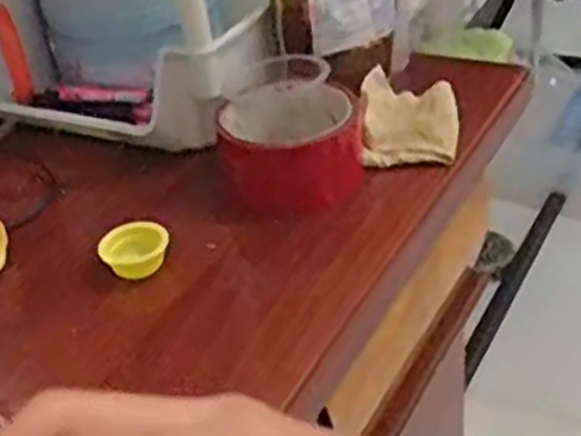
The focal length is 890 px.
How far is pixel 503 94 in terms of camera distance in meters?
0.65

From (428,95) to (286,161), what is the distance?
13.8cm

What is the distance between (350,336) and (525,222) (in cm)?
132.0

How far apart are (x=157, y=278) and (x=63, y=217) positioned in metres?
0.09

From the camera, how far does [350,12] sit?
1.943ft

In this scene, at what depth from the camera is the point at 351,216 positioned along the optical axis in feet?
1.77

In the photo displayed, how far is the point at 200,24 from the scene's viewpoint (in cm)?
53.6

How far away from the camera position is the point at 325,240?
526 mm

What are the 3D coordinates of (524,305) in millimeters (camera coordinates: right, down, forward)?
(520, 195, 1984)

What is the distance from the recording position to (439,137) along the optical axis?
1.857 feet

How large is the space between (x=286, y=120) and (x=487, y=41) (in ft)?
2.39

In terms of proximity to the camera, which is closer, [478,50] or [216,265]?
[216,265]

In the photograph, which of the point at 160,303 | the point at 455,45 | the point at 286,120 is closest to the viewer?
the point at 160,303

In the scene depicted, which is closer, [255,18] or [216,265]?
[216,265]

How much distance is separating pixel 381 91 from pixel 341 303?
16.1cm

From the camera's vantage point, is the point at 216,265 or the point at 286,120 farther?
the point at 286,120

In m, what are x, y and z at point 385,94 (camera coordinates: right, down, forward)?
(0.064, -0.083, 0.608)

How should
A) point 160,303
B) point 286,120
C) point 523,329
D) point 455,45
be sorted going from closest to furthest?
point 160,303, point 286,120, point 455,45, point 523,329

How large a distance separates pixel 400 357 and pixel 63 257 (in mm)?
222

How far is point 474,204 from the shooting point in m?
0.64

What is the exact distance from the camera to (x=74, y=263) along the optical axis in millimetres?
505

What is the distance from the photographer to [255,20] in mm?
585

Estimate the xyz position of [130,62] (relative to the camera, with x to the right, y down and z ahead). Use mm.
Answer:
(-114, -111, 636)
